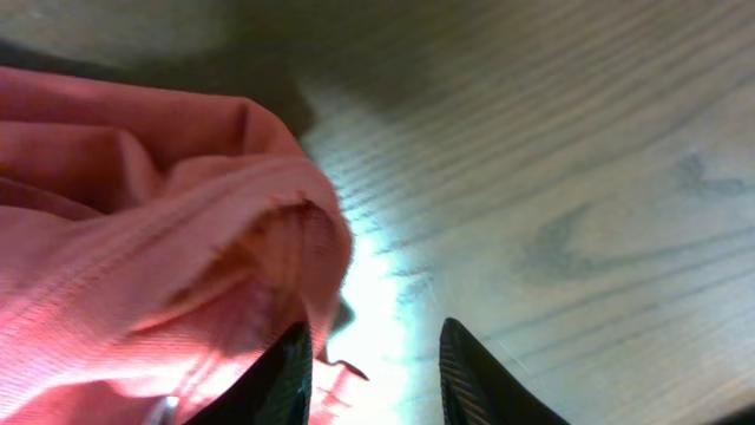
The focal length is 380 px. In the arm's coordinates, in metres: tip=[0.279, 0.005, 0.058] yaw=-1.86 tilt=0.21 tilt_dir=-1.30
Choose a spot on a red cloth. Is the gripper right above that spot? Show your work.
Red cloth: at (177, 240)
Going straight down, the gripper lands at: (345, 241)
Gap right in the picture ≈ -0.050 m
Gap up in the picture ≈ 0.024 m
Picture right, in the arm's axes = (cos(yaw), sin(yaw)) = (cos(-1.86), sin(-1.86)) = (-0.285, -0.958)
Picture up, in the arm's axes = (-sin(yaw), cos(yaw)) = (0.958, -0.285)
Move = gap right · picture right + gap up · picture up = -0.050 · (-0.285, -0.958) + 0.024 · (0.958, -0.285) = (0.037, 0.041) m
Target = tip + move = (0.279, 0.005) + (0.037, 0.041) = (0.316, 0.046) m
Length of the move = √(0.037² + 0.041²) = 0.055 m
Lined up (within 0.02 m)? 0.055 ≥ 0.02, so no
